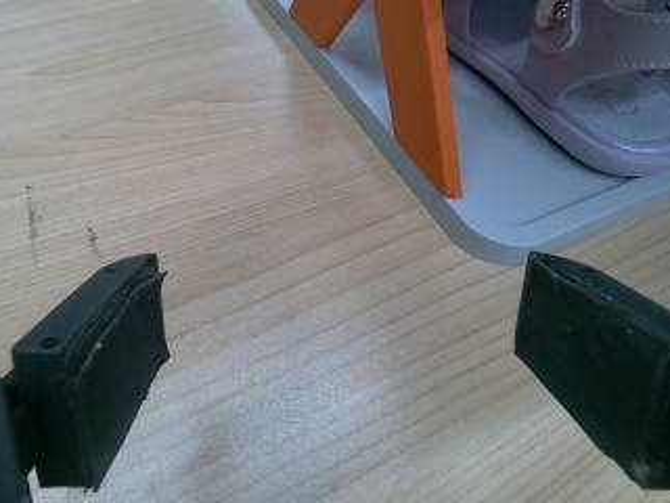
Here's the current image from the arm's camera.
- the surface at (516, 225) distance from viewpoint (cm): 17.7
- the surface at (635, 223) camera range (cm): 19.7
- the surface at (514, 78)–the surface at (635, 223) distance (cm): 7.9
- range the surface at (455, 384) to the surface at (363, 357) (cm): 3.0
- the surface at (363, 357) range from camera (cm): 15.2
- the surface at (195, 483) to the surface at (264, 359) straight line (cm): 4.1
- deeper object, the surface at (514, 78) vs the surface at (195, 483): surface at (514, 78)
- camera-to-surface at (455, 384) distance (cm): 15.0
